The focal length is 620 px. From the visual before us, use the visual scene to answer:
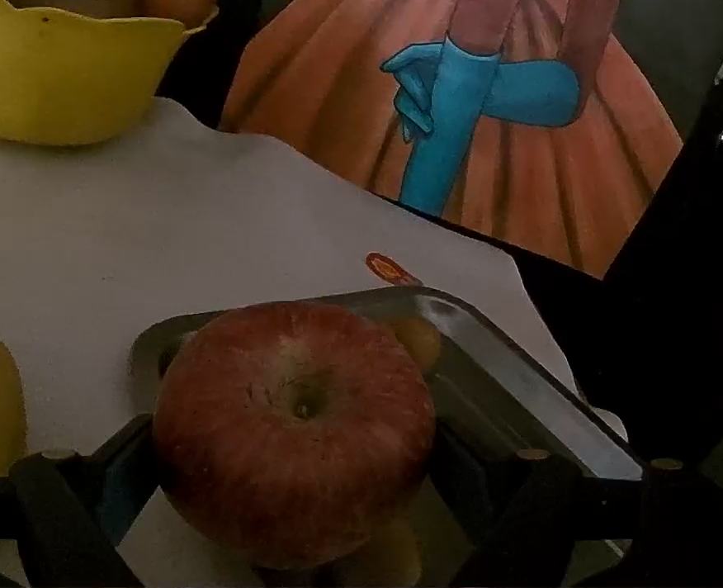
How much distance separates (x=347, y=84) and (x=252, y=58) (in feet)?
0.38

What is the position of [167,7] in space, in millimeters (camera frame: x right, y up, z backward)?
(-111, 169, -323)

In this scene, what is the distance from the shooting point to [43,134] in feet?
1.04

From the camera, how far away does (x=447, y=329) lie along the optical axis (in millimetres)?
340

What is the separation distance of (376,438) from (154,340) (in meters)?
0.13

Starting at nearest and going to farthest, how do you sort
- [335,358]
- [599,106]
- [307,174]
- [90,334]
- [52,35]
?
[335,358]
[90,334]
[52,35]
[307,174]
[599,106]

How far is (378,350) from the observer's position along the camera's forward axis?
14.1cm

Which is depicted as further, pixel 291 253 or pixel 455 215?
pixel 455 215

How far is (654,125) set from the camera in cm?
77.0

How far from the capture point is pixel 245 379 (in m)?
0.13

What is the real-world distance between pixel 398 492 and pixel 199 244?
0.769 feet

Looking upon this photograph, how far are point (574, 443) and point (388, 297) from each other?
0.12m

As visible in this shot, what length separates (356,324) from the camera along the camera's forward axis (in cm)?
14.6

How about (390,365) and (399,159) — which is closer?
(390,365)

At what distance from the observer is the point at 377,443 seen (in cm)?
12.4

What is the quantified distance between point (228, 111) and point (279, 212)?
36.6 cm

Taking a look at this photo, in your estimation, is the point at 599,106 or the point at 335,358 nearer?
the point at 335,358

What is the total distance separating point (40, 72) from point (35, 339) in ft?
0.51

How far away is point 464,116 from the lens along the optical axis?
741 mm

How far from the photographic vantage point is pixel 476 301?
0.42 meters

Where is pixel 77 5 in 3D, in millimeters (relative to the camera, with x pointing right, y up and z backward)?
(-143, 149, -268)

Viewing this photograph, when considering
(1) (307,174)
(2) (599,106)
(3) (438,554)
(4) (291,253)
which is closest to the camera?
(3) (438,554)

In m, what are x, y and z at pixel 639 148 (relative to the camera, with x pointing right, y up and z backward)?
(0.392, 0.198, -0.786)
